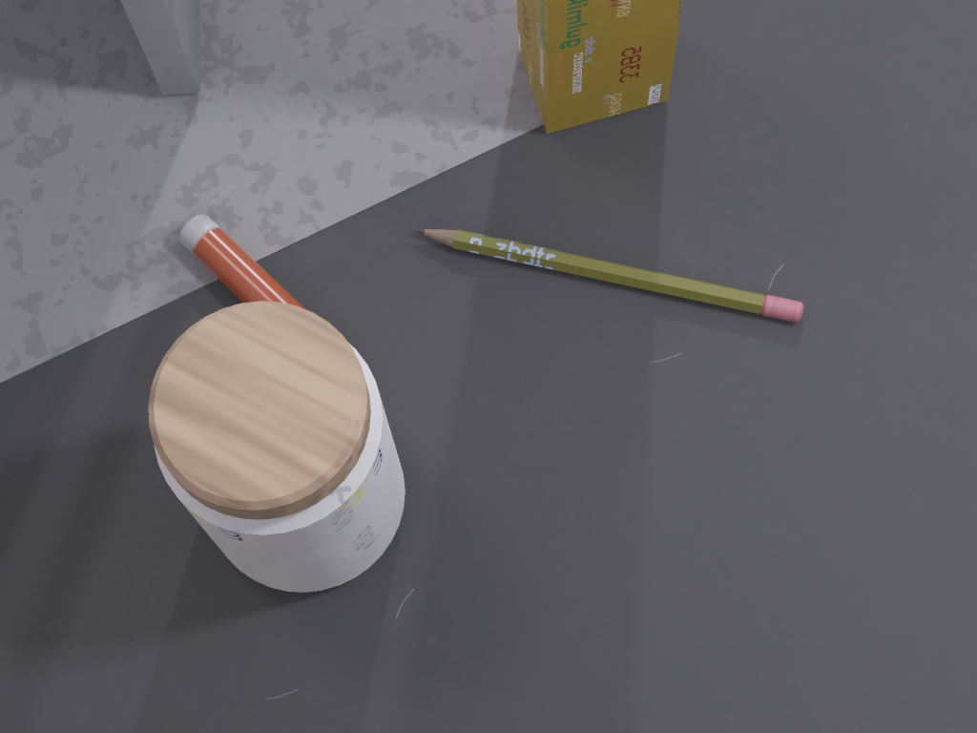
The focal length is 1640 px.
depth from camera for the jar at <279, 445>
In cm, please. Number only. 45.7
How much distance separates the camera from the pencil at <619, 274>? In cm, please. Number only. 58.0
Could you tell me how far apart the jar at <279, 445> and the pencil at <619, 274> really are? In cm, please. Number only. 17.0
